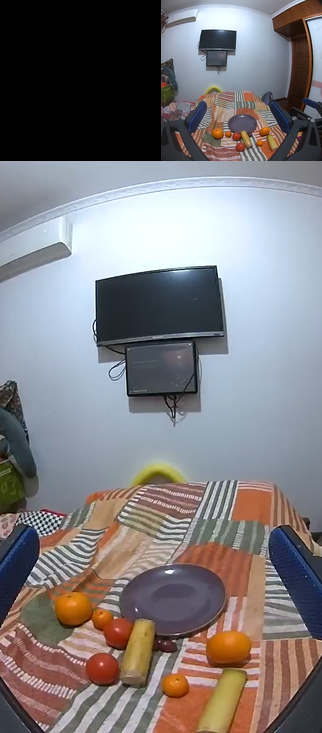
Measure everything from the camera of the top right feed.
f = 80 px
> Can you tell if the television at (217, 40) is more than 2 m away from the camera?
Nope.
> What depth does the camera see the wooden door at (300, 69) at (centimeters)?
161.7 cm.
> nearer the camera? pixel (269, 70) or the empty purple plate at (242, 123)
The empty purple plate at (242, 123).
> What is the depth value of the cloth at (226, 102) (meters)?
0.713 m.
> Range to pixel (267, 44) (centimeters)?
165.4 cm.
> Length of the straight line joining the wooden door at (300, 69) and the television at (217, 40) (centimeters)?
216.9 cm.
